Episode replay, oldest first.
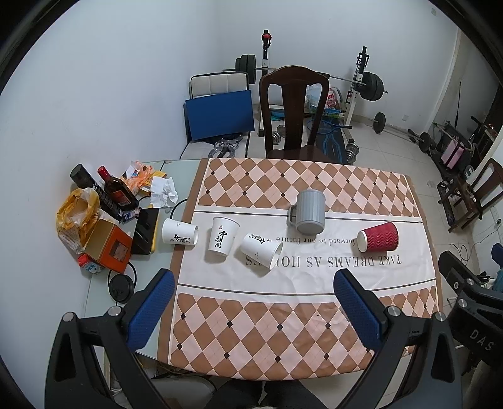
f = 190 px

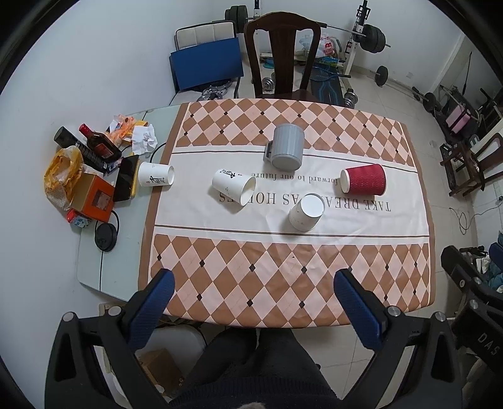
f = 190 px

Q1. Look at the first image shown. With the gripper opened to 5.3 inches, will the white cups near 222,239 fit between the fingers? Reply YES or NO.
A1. YES

